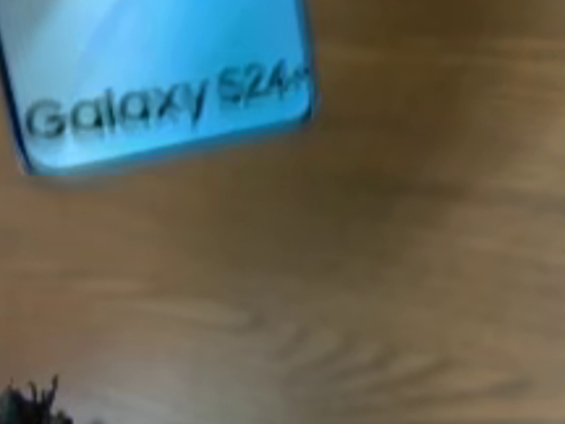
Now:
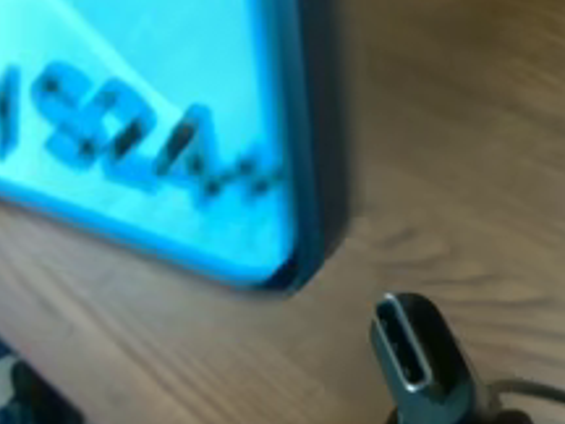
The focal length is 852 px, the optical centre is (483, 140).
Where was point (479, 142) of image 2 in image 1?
[348, 224]
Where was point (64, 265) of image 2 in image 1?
out of view
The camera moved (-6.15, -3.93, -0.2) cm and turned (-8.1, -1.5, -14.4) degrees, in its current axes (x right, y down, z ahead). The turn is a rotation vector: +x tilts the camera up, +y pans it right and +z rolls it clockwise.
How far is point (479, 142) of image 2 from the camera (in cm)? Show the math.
Same point in image 1: (348, 224)
Lens distortion: small
With the camera's turn undone = (348, 224) rotated by (8.1, 1.5, 14.4) degrees = (369, 71)
Disparity in x = 369 - 479 = -110 px
Pixels from centre = 369 - 483 = -114 px
Depth = (focal length * move right - pixels from centre * move ahead) / disparity = (852 * (-6.15) - (-114) * (-0.2)) / (-110) = (-5239.8 - 22.8) / (-110) = -5262.6 / (-110) = 47.8 cm
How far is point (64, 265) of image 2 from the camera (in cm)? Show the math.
Same point in image 1: out of view, so can't triangulate
Estimated depth ~ 67.9 cm
